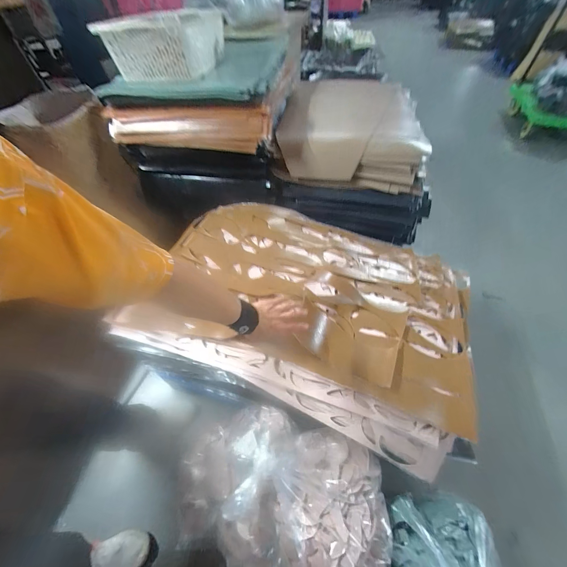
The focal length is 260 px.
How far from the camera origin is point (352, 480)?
0.607 metres

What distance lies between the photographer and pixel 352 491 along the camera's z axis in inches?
23.49

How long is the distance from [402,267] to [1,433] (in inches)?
51.49

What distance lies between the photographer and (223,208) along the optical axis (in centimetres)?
104.4

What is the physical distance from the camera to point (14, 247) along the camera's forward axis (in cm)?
17.5

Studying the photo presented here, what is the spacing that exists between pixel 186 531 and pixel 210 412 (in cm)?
29.4

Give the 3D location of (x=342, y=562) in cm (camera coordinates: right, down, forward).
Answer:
(12.0, 56.4, 52.9)

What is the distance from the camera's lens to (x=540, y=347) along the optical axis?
1.022 m

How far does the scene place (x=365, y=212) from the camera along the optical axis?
1137 millimetres

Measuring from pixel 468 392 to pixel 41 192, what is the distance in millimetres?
831

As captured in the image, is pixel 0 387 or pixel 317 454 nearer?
pixel 317 454

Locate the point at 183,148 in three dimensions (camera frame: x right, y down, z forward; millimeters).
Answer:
(-392, -528, 1024)

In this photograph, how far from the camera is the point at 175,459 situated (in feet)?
2.678

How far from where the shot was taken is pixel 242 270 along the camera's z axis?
0.859 m

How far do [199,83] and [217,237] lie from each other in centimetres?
55.0

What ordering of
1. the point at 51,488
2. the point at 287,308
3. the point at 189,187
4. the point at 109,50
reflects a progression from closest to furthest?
1. the point at 287,308
2. the point at 51,488
3. the point at 109,50
4. the point at 189,187

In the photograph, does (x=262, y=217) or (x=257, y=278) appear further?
(x=262, y=217)

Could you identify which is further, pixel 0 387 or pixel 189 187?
pixel 189 187

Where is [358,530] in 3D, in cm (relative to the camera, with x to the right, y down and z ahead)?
(16.2, 53.1, 56.4)

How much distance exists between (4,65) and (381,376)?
1921 millimetres

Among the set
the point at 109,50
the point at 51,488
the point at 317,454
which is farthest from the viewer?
the point at 109,50

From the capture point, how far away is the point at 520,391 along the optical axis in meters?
1.005

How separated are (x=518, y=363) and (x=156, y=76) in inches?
68.19
